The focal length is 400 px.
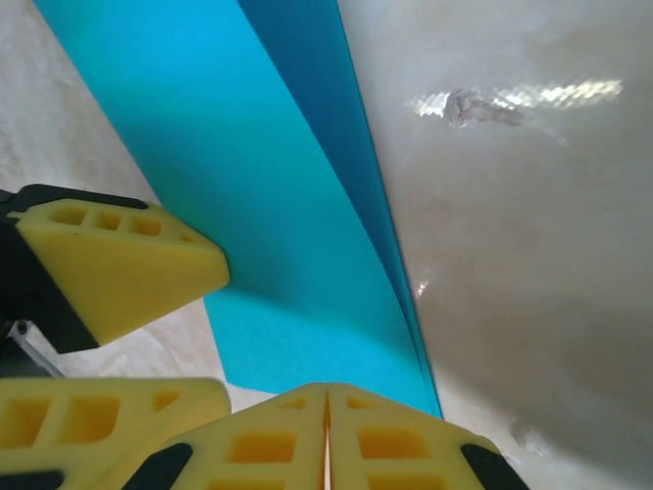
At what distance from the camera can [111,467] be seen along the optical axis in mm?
76

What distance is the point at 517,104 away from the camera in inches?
2.73

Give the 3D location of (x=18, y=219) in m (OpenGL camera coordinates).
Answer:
(-0.086, 0.008, -0.111)

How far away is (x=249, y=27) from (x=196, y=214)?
64mm

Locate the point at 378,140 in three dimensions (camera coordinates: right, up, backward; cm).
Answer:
(1.1, 2.4, -8.9)

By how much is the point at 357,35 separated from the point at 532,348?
0.074 metres

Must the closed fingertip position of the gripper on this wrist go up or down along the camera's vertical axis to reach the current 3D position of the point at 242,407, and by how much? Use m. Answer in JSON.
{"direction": "down", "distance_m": 0.032}

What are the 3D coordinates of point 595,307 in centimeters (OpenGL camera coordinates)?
(4.8, -1.0, -7.1)

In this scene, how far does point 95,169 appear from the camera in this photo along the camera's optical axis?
191mm

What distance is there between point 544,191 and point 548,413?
0.047 metres

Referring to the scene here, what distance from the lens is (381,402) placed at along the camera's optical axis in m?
0.078

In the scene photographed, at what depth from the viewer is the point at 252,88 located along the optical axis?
4.13 inches

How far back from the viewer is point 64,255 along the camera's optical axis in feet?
0.378

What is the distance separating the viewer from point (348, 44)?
0.086 metres

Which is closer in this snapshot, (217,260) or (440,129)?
(440,129)

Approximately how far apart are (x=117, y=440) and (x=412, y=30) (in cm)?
10.1

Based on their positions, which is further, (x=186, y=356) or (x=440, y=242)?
(x=186, y=356)

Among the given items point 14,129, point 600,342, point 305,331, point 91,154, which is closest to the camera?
point 600,342

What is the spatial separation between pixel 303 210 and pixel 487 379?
61 millimetres

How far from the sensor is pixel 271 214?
0.116 meters

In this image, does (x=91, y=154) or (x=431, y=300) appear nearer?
(x=431, y=300)

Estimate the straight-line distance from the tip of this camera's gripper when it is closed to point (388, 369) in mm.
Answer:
21

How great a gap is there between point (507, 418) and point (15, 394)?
10.7cm

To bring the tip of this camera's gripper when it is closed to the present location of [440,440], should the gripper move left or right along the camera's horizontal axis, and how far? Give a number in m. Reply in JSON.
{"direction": "right", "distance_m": 0.018}

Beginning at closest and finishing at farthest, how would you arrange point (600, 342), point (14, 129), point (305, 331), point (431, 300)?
point (600, 342), point (431, 300), point (305, 331), point (14, 129)

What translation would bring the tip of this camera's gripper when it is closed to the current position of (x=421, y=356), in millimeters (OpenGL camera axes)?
(23, 9, -5)

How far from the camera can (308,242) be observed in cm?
11.1
